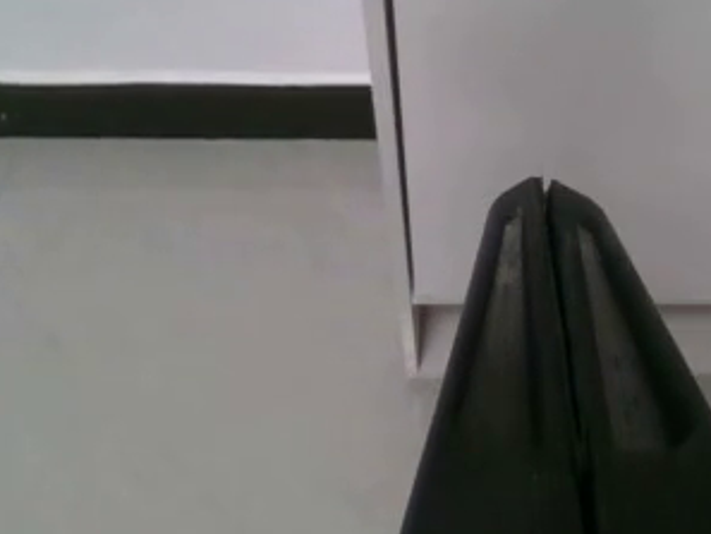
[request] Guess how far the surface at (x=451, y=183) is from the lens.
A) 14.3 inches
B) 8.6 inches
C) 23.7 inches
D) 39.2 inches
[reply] A) 14.3 inches
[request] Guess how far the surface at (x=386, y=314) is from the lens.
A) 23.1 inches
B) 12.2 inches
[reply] A) 23.1 inches
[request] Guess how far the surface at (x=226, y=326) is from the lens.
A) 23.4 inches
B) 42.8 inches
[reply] A) 23.4 inches
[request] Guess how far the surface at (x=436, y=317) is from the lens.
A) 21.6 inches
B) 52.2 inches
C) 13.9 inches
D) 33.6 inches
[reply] A) 21.6 inches
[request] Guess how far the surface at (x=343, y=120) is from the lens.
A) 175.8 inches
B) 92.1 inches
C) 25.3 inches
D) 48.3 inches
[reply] C) 25.3 inches
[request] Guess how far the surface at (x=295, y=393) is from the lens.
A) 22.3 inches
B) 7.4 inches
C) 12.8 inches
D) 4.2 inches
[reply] A) 22.3 inches
